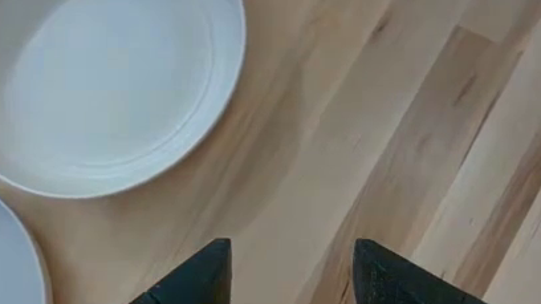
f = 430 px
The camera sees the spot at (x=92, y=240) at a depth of 268mm.
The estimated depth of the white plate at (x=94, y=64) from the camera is 298mm.
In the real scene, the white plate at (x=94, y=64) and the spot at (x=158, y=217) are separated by 118mm, point to point.
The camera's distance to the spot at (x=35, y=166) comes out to 272mm.
